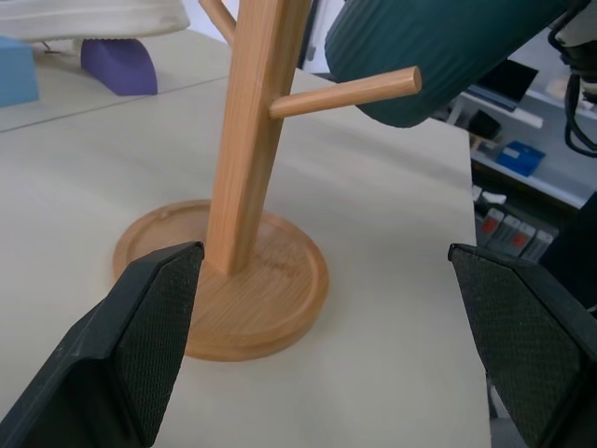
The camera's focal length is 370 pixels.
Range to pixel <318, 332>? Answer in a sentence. Judging by eye, pixel <318, 332> is 214 mm from the camera.
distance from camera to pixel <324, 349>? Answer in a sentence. In this image, the depth of pixel <324, 349> is roughly 206 mm.
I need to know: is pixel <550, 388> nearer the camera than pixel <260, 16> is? Yes
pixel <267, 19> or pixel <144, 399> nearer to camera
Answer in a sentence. Weighing pixel <267, 19> against pixel <144, 399> for camera distance, the nearer is pixel <144, 399>.
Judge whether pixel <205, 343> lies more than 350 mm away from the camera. No
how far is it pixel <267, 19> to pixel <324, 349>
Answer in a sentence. As the crow flies, pixel <267, 19> to pixel <324, 349> is 165 mm.
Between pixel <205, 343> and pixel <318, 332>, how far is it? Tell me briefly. Straight-line distance, pixel <318, 332> to pixel <205, 343>: 68 mm.
